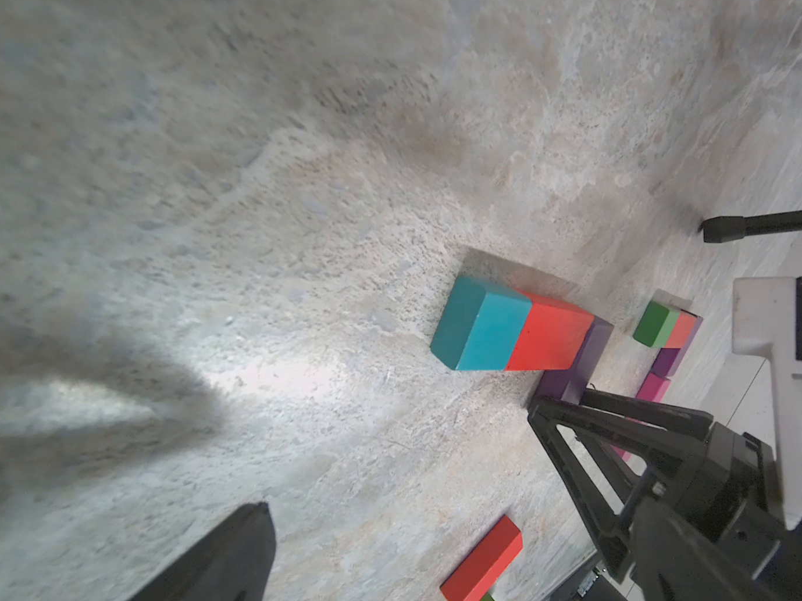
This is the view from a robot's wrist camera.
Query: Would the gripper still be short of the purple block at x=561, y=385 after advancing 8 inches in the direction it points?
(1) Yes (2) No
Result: (2) No
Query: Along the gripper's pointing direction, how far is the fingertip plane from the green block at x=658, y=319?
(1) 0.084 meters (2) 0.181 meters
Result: (2) 0.181 meters
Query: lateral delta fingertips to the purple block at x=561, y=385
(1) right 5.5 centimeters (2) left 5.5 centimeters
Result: (1) right 5.5 centimeters
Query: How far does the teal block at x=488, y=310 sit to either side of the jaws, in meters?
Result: Right 0.011 meters.
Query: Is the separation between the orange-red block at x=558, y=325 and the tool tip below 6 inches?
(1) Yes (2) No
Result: (1) Yes
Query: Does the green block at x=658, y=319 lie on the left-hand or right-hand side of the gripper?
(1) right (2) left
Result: (1) right
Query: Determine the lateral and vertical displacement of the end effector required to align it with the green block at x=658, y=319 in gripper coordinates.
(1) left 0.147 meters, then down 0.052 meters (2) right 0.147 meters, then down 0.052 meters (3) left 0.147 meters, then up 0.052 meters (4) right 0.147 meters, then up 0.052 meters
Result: (2) right 0.147 meters, then down 0.052 meters
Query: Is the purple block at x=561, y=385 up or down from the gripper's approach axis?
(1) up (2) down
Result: (2) down
